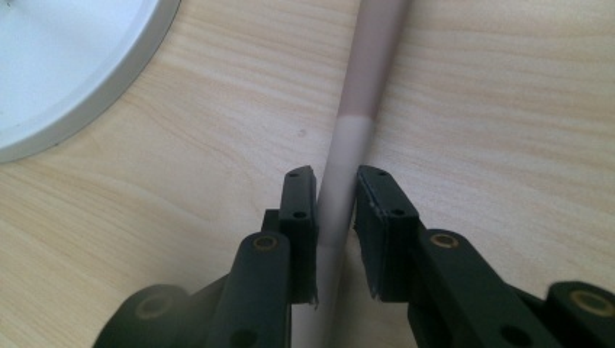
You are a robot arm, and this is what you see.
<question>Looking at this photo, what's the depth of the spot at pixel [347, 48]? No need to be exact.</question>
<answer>14 cm.</answer>
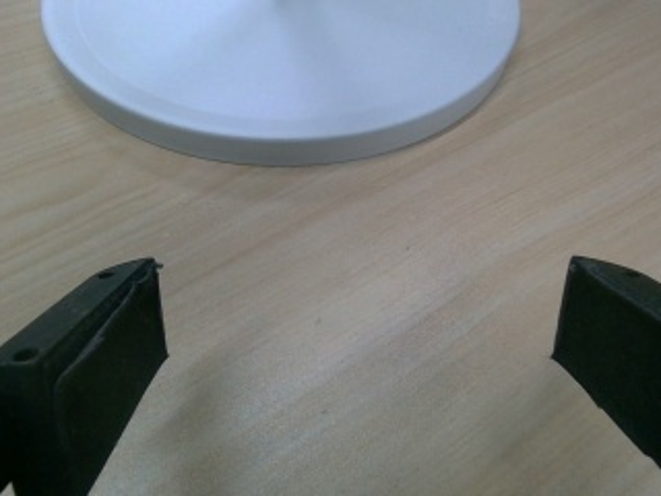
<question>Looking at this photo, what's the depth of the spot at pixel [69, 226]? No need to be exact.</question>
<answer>14 cm.</answer>
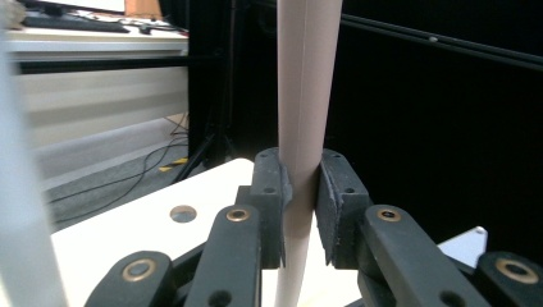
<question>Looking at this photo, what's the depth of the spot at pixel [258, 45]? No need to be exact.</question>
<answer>135 cm.</answer>
